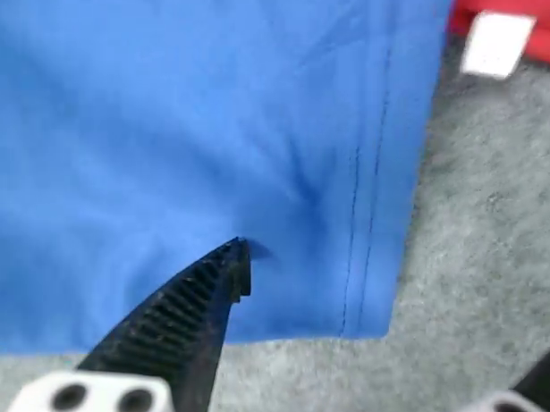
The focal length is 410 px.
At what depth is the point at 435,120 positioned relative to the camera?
0.446 feet

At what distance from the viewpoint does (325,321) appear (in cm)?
15.7

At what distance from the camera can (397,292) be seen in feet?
0.53

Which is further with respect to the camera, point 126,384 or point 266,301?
point 266,301

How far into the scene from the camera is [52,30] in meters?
0.12

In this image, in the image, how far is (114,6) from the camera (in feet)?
0.39

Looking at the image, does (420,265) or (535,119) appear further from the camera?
(420,265)

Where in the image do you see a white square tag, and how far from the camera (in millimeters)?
(499,42), 110 millimeters

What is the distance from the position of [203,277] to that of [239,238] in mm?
33

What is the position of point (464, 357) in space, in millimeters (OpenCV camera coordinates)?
(79, 63, 172)

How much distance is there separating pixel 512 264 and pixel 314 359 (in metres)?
0.09

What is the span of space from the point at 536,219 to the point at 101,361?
5.82 inches

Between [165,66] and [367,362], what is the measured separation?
13.9cm

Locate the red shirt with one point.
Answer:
[508,1]

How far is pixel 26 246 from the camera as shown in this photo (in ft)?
0.49

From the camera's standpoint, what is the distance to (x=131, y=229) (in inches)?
5.76

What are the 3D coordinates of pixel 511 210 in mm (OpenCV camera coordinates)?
(85, 2, 147)

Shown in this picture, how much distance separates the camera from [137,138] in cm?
13.4

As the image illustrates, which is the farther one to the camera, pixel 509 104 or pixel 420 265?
pixel 420 265
